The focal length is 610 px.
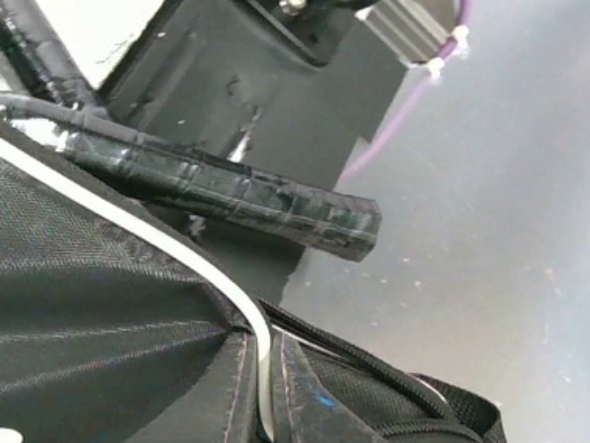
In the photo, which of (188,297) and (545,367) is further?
(545,367)

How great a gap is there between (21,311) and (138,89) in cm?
16.2

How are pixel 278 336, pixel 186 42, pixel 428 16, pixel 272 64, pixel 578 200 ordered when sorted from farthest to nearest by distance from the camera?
pixel 578 200, pixel 428 16, pixel 272 64, pixel 186 42, pixel 278 336

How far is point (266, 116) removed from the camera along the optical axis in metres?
0.318

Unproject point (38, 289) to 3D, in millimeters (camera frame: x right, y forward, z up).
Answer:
(-61, 141, -16)

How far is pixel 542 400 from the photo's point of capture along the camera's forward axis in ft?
1.260

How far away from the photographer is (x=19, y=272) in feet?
0.454

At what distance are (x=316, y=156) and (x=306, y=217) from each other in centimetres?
7.4

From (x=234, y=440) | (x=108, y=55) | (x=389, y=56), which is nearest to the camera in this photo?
(x=234, y=440)

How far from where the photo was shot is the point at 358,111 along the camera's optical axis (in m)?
0.353

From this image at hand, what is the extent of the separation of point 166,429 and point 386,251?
0.868 feet

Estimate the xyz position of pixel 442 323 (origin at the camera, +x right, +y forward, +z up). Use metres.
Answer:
(0.085, 0.352, -0.059)

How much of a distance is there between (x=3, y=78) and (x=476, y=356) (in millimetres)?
287

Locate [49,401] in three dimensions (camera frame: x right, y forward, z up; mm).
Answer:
(-63, 151, -46)

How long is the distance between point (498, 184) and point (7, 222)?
1.103 feet

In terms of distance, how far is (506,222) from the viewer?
40.3 centimetres

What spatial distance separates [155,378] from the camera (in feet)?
0.494

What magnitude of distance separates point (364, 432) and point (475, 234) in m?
0.314

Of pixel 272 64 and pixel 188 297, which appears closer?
pixel 188 297

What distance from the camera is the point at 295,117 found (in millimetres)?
327

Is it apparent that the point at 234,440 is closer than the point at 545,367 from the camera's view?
Yes

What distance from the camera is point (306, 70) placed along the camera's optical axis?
0.339 m

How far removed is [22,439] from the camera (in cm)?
15.2
